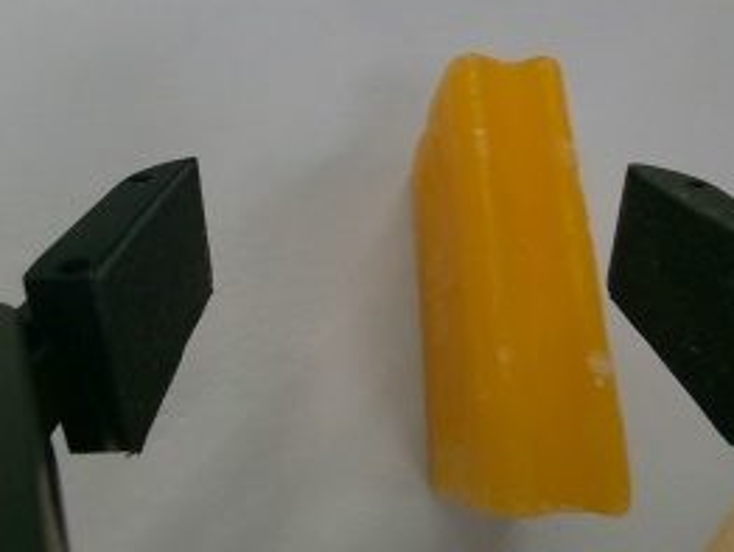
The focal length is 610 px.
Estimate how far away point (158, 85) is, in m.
0.213
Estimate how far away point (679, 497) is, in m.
0.183
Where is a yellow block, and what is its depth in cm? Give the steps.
Location: (514, 301)
Edges: (506, 63), (533, 516)
Apparent size = √((533 - 506)² + (516 - 63)²) = 454 px
Real size ≈ 10.3 cm
Distance from the camera = focal length × real size / apparent size = 610 × 10.3 / 454 = 13.8 cm
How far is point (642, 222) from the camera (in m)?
0.099
